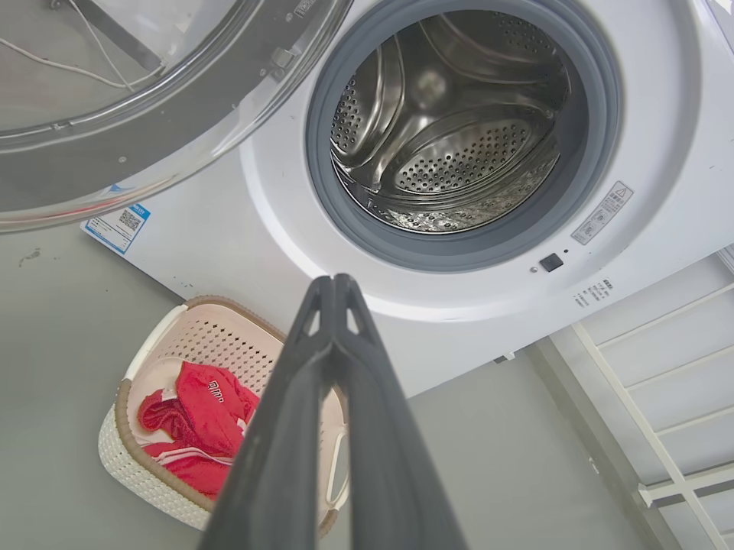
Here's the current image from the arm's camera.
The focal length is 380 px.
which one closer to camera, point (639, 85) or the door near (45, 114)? The door near (45, 114).
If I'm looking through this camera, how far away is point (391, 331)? 23.5 inches.
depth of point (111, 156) 10.4 inches.
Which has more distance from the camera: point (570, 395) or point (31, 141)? Point (570, 395).
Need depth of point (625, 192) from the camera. 17.7 inches.
